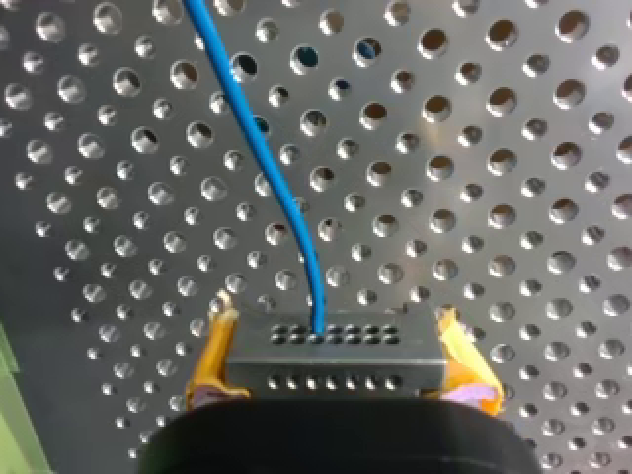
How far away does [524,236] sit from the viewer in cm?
21.3

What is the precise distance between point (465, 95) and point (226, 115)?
0.078m

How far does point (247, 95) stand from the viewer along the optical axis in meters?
0.198

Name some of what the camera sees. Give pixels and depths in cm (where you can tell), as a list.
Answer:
- blue cable (265, 160)
- grey connector (336, 356): 10.9 cm

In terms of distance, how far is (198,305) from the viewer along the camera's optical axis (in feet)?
0.787

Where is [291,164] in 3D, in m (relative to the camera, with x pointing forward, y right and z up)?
(0.207, -0.009, 0.025)

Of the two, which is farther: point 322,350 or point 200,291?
point 200,291

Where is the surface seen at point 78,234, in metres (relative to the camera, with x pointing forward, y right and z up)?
(0.230, -0.091, 0.001)

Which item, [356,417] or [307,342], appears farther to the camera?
[307,342]

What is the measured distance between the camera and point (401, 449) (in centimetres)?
7.6

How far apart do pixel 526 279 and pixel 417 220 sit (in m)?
0.047

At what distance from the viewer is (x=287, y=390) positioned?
0.353 feet

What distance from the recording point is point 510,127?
19.2 cm

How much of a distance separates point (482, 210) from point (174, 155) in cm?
10.9

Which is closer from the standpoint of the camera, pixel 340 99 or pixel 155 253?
pixel 340 99

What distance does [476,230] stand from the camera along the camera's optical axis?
21.0cm

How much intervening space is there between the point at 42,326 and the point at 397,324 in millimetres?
191

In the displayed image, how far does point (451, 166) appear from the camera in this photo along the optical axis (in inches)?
7.91
